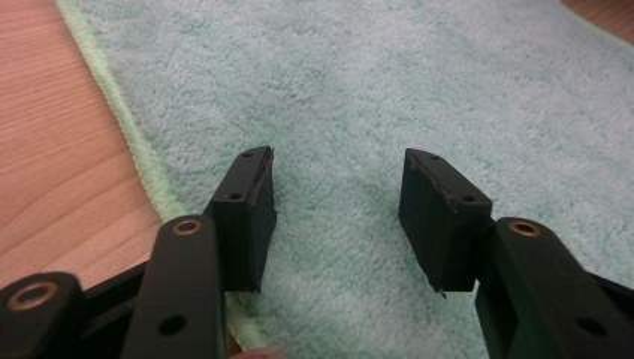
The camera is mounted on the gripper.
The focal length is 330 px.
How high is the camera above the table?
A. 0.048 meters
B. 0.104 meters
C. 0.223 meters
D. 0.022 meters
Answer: B
